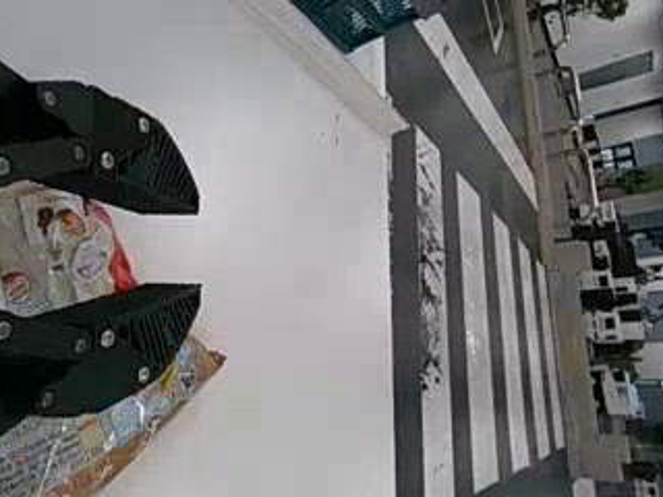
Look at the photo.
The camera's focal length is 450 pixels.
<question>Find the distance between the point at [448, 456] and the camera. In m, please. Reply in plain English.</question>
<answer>I'd estimate 2.55 meters.</answer>
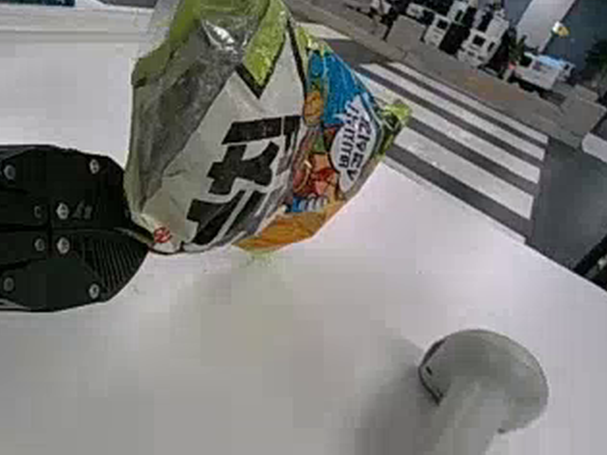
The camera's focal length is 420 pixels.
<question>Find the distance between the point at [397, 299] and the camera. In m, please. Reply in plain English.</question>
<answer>I'd estimate 0.38 meters.</answer>
